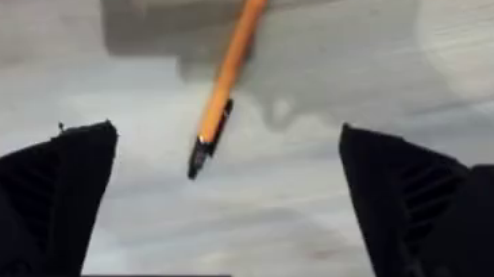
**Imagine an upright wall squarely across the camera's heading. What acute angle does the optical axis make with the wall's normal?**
57°

